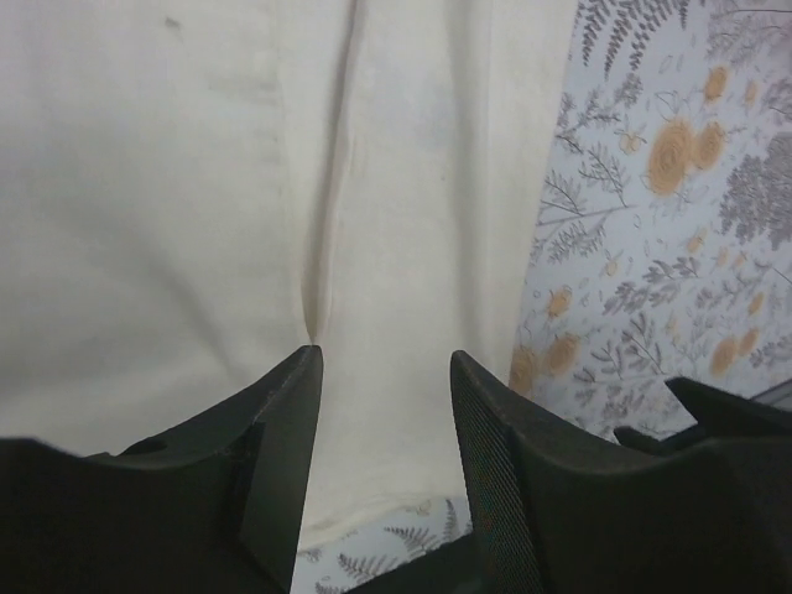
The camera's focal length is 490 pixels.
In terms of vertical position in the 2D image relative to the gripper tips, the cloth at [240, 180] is further up.
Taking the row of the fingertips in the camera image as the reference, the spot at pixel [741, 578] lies below it.
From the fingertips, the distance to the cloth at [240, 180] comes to 9 centimeters.
